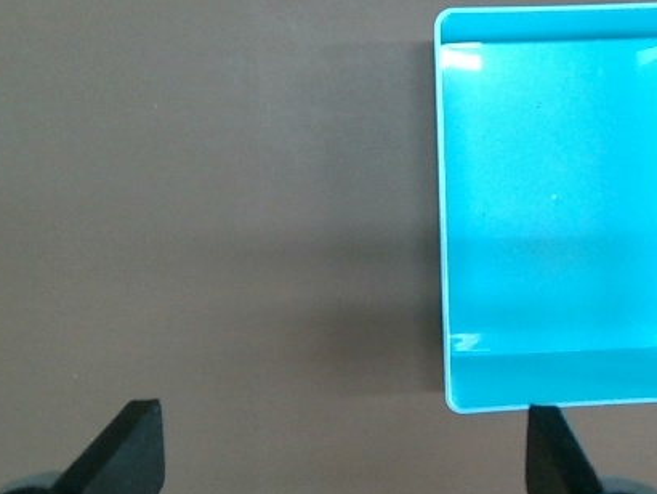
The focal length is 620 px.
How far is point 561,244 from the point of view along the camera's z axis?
57.1 centimetres

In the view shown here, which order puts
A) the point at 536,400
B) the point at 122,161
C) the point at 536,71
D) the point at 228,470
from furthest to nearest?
the point at 228,470 > the point at 122,161 > the point at 536,71 > the point at 536,400

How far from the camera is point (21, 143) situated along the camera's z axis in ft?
1.96

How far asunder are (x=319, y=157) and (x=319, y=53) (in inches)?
3.77

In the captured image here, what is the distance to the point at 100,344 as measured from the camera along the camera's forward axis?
623mm

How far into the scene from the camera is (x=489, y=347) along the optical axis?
592 mm

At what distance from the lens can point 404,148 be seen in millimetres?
569

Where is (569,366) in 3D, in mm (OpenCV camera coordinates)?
(218, 108, 551)

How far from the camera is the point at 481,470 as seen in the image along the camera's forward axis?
0.61m

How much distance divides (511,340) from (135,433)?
499 millimetres

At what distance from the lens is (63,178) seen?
1.966 ft

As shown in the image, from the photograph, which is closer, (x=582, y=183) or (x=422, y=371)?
(x=582, y=183)

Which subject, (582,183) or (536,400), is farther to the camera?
(582,183)

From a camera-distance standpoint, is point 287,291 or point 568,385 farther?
point 287,291

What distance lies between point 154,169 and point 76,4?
6.51 inches

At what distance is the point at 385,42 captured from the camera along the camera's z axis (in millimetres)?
555

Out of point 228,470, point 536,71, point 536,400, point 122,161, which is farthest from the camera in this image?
point 228,470

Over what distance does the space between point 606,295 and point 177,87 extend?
44.9 centimetres

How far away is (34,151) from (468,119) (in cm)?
40.4

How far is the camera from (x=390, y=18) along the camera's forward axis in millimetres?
551

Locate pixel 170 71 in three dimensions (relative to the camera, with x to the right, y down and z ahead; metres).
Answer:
(-0.144, -0.162, 0.575)

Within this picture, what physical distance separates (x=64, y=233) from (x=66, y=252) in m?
0.02

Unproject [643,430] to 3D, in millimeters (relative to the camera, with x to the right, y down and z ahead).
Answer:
(309, 180, 594)
